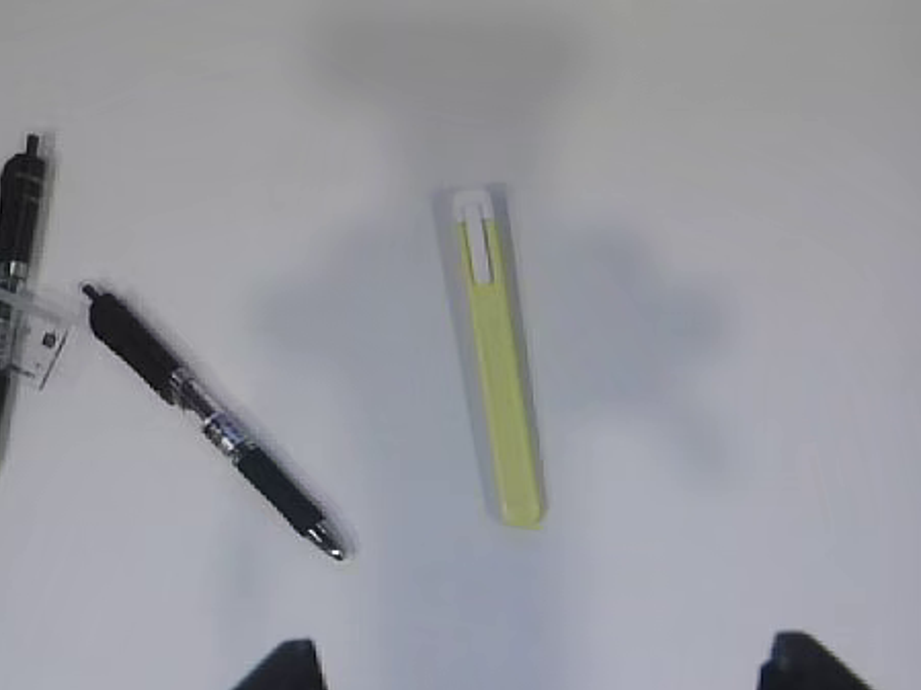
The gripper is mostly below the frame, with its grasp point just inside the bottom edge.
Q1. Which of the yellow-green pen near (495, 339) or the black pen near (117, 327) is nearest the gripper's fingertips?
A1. The yellow-green pen.

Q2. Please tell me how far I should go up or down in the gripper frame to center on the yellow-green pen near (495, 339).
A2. Down 4.3 cm.

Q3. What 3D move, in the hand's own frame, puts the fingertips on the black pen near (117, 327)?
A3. Left 15.5 cm, down 4.4 cm, forward 28.0 cm.

